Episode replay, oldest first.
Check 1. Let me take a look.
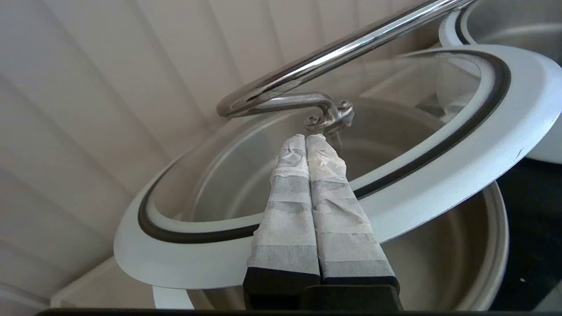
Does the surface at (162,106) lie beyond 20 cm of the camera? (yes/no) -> yes
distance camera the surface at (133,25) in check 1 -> 30.4 cm
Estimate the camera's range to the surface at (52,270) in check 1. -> 42.5 cm
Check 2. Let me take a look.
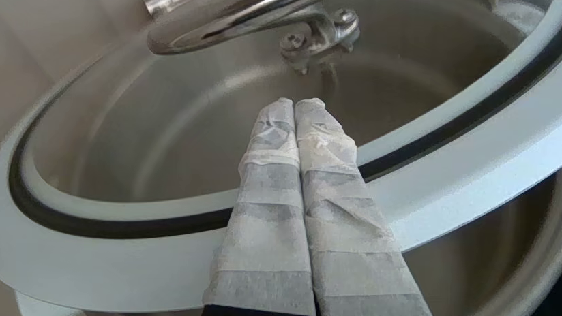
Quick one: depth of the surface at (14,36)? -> 35.2 cm
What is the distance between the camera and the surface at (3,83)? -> 37.0 cm
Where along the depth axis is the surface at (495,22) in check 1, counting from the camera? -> 46.4 cm
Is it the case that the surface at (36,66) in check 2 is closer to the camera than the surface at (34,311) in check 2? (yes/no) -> no
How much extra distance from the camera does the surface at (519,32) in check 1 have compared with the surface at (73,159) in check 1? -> 11.9 cm
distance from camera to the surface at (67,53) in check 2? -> 39.1 cm
